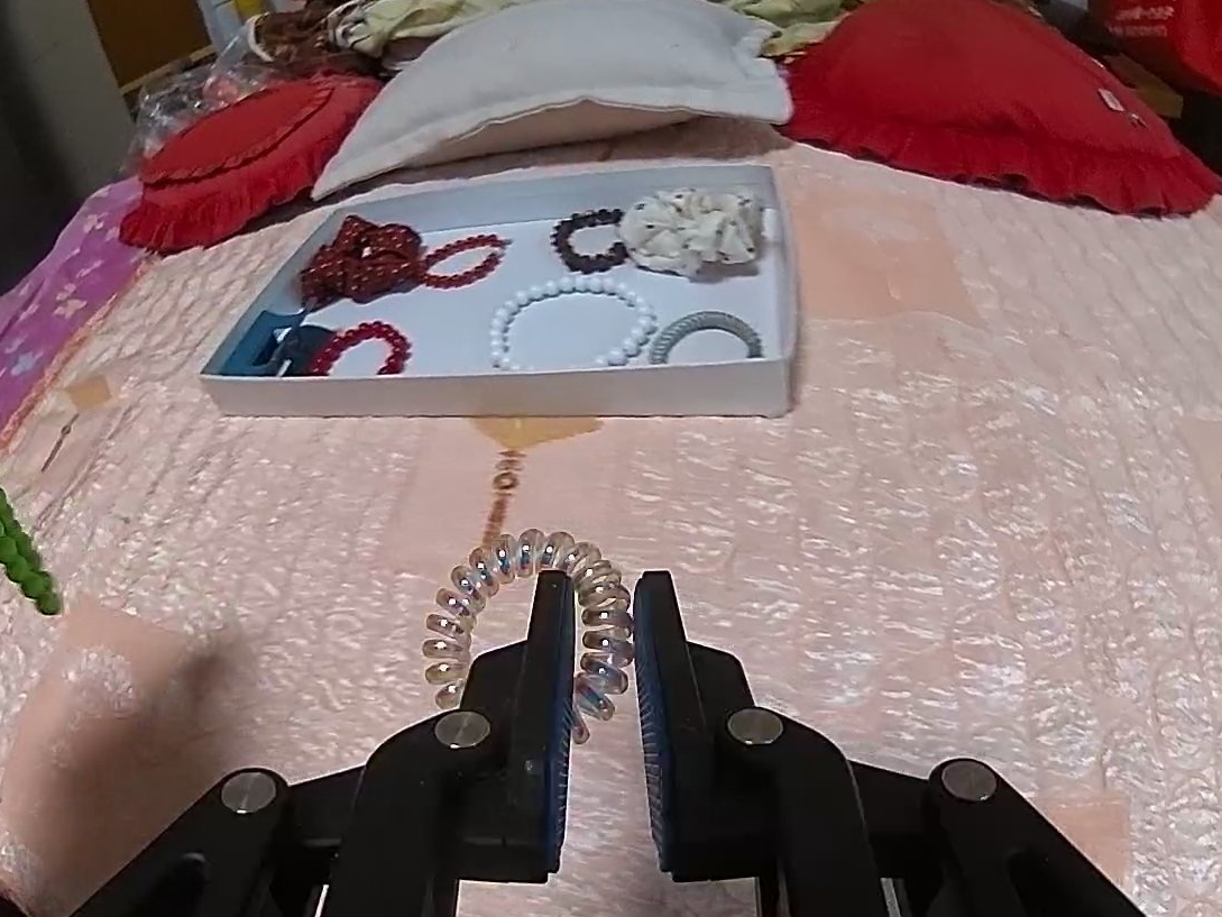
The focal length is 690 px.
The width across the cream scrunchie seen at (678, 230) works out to 8.4 centimetres.
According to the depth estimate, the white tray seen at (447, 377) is 32.4 centimetres from the camera.
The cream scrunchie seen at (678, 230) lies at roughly 37.9 centimetres from the camera.
